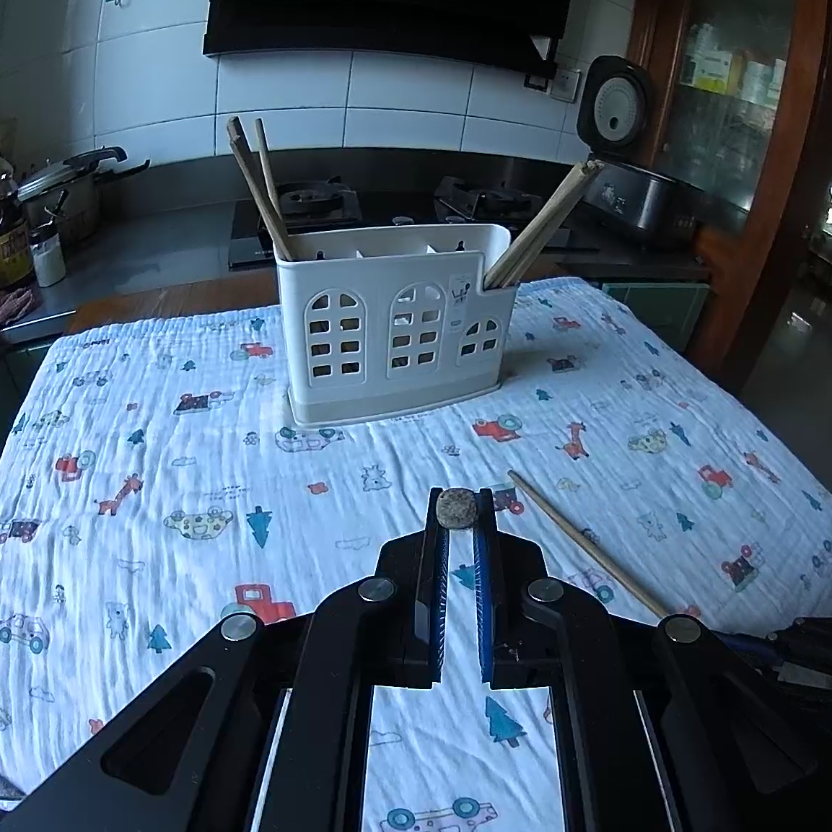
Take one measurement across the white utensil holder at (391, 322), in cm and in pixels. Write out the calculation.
True size ≈ 15.8 cm
Edge pixels: (391, 226), (409, 412)
Size in the image = √((409 − 391)² + (412 − 226)²) = 187 px
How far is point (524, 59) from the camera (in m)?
0.950
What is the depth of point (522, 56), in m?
0.942
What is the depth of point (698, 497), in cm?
34.0
